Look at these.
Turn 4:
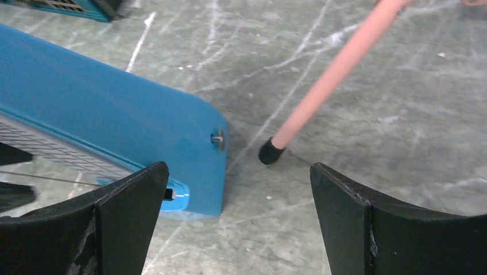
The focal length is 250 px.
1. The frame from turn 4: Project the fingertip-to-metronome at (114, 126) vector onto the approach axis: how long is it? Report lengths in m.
0.008
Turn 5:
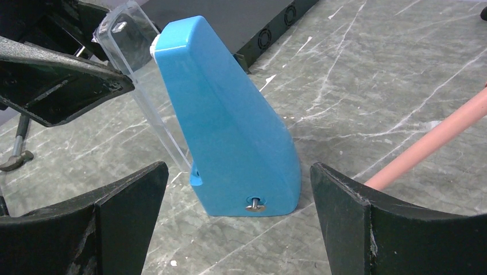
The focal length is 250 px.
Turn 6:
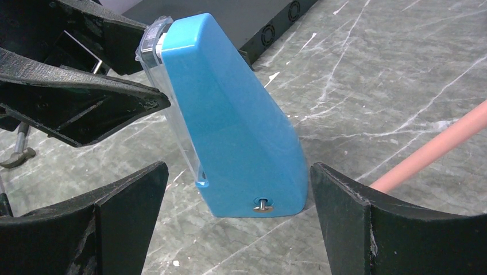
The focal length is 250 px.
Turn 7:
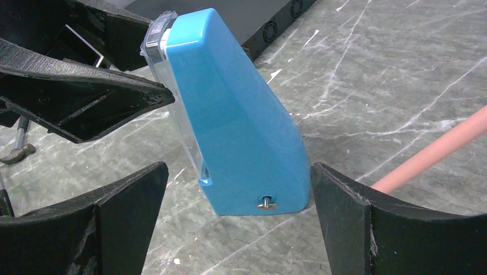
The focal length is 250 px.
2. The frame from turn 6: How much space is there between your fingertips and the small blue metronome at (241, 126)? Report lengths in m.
0.037
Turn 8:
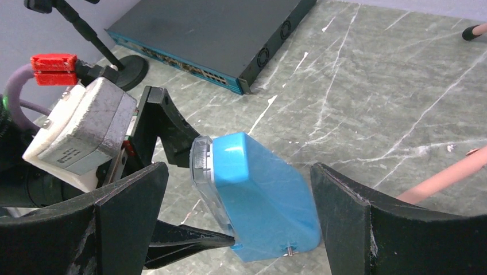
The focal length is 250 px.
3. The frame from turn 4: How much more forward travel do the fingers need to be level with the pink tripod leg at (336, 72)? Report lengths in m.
0.053
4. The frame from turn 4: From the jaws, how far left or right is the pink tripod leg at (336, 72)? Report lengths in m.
right 0.062
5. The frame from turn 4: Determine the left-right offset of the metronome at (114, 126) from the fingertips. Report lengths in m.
left 0.066
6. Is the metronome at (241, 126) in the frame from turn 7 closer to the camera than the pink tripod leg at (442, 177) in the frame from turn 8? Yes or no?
yes
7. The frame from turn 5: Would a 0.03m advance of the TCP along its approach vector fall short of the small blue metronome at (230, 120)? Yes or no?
yes
